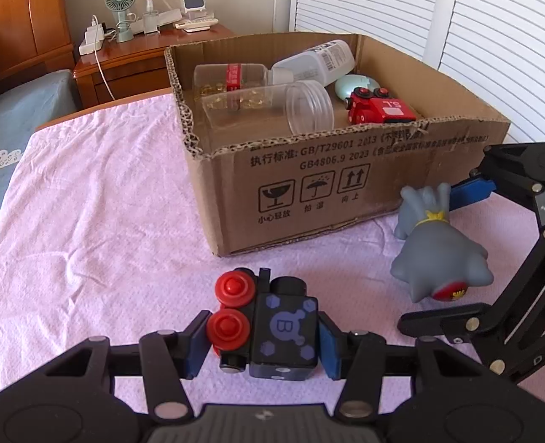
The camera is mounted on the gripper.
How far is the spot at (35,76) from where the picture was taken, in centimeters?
69.7cm from the camera.

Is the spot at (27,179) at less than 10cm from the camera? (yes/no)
No.

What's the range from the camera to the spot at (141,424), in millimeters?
The camera is 50mm from the spot at (141,424).

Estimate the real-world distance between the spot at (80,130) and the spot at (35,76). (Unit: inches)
Best guess: 29.7in.

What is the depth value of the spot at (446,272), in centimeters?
Approximately 14.2cm.

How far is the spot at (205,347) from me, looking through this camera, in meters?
0.119m.

